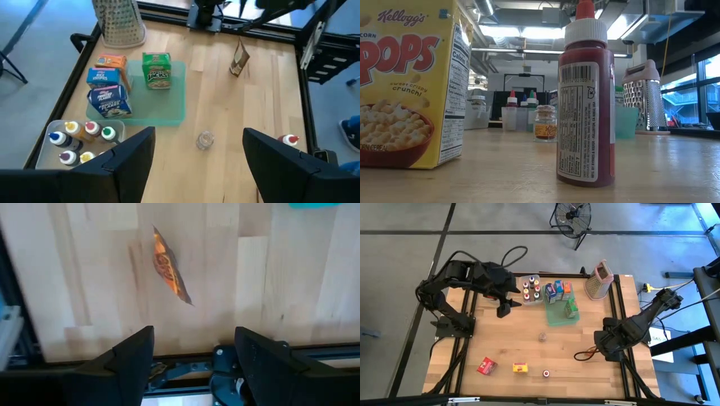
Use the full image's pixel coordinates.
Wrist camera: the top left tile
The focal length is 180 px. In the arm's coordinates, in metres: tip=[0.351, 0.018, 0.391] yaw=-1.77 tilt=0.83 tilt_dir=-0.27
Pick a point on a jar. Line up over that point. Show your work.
Jar: at (205, 139)
Spot straight below the gripper: (174, 183)
Gap right in the picture: about 0.074 m
Gap up in the picture: about 0.094 m
Picture right, in the arm's axes = (cos(yaw), sin(yaw)) = (cos(-1.77), sin(-1.77)) = (-0.198, -0.980)
Picture up, in the arm's axes = (-sin(yaw), cos(yaw)) = (0.980, -0.198)
Move = gap right * picture right + gap up * picture up = 0.074 * (-0.198, -0.980) + 0.094 * (0.980, -0.198) = (0.077, -0.091) m
Target = tip + move = (0.351, 0.018) + (0.077, -0.091) = (0.428, -0.073) m
Distance to move = sqrt(0.077^2 + (-0.091)^2) = 0.119 m
Lined up before the move (within 0.02 m)? 0.119 >= 0.02, so no
